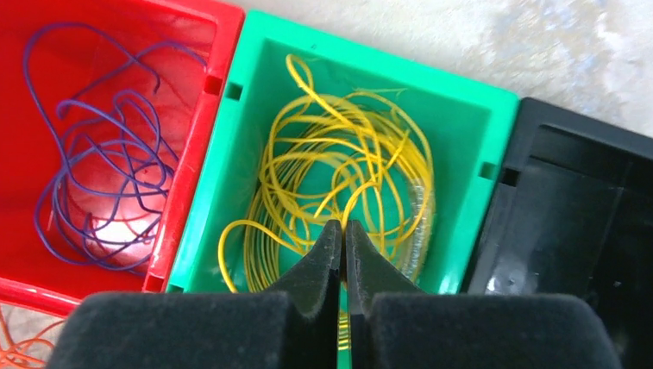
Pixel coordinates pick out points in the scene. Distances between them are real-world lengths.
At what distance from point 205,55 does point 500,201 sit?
0.611ft

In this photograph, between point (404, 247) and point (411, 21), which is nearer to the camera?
point (404, 247)

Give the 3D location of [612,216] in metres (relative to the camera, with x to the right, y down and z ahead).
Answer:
(0.181, 0.021, 0.225)

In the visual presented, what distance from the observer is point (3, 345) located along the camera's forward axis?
24.8 centimetres

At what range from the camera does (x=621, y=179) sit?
0.726 feet

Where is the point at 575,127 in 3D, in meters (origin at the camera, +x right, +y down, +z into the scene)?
(0.105, -0.024, 0.151)

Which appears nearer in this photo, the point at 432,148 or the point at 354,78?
the point at 354,78

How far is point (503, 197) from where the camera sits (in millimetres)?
153

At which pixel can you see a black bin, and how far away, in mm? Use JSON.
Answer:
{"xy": [579, 191], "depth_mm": 227}

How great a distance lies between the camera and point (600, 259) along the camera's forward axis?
0.738 feet

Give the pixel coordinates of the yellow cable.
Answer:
(338, 174)

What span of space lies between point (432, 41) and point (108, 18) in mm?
180

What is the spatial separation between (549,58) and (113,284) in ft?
0.979

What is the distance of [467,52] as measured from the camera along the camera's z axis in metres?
0.230

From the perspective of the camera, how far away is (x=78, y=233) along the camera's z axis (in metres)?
0.217

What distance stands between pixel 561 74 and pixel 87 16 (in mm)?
274

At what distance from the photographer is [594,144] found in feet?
0.501

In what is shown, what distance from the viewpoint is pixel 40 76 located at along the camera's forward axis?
7.94 inches

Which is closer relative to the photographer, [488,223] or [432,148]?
[488,223]
